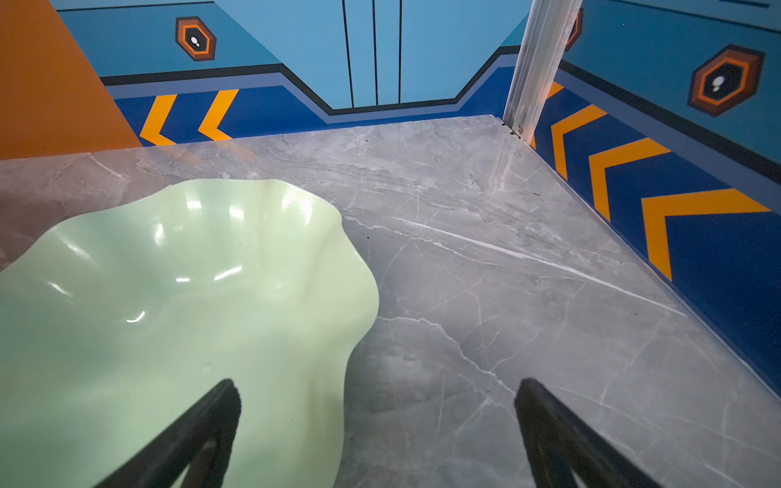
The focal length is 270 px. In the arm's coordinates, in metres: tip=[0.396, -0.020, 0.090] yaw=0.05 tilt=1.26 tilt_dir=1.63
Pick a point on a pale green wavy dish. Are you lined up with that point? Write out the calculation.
Pale green wavy dish: pixel (169, 296)
Going straight down, the gripper lands at: (387, 448)
Offset right in the image ≈ -0.163 m
Offset up in the image ≈ 0.084 m
Image right, in the arm's axes = (cos(yaw), sin(yaw)) = (cos(0.05), sin(0.05)) = (0.999, 0.050)
Image up, in the arm's axes = (-sin(yaw), cos(yaw)) = (-0.050, 0.999)
Move = offset right × image right + offset up × image up = -0.163 × (0.999, 0.050) + 0.084 × (-0.050, 0.999) = (-0.167, 0.076) m
Target = tip + move = (0.396, -0.020) + (-0.167, 0.076) = (0.229, 0.056) m
Length of the move = √((-0.167)² + 0.076²) = 0.183 m
Lined up (within 0.02 m)? 0.183 ≥ 0.02, so no
